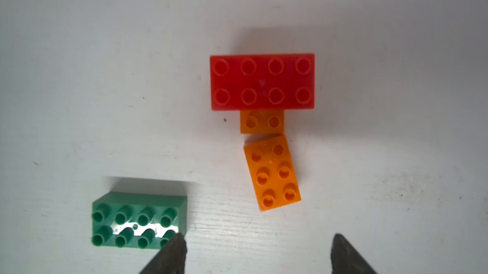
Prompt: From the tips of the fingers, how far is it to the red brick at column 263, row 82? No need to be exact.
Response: 8 centimetres

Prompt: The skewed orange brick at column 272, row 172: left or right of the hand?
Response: Right

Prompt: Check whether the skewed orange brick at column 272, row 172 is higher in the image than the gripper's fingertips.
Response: Yes

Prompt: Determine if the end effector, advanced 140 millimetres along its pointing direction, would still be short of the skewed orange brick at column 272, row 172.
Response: No

